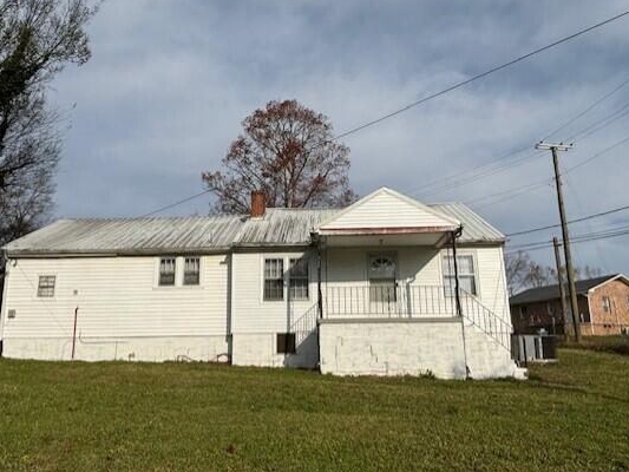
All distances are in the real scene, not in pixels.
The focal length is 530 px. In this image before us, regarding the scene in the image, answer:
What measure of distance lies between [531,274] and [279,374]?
62.0 meters

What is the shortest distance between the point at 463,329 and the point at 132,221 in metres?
12.9

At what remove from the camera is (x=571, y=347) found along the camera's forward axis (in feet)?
71.5

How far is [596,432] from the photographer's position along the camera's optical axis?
7319 mm

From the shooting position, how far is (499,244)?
613 inches

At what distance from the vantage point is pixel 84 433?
280 inches

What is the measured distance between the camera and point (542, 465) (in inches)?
233

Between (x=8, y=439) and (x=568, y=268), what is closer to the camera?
(x=8, y=439)

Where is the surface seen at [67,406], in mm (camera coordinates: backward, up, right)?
(-8695, -2878, -4164)

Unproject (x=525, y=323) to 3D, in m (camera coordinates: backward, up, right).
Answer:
(-47.58, -7.95, 19.03)

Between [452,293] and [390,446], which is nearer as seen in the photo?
[390,446]

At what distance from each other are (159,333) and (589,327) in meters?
34.7

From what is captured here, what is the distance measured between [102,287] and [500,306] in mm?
12106

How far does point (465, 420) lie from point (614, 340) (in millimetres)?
19732

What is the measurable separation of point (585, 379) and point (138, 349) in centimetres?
1226

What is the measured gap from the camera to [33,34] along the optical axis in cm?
2167

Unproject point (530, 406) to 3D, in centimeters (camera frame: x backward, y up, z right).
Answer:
(-899, -292, 369)

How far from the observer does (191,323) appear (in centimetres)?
1586

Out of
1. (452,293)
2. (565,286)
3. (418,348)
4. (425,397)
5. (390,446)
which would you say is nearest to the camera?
(390,446)

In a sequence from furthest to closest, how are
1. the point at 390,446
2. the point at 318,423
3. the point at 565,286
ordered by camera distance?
the point at 565,286 > the point at 318,423 > the point at 390,446

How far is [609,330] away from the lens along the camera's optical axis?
134 feet

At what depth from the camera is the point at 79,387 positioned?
10.3 m

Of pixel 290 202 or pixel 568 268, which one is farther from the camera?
pixel 290 202
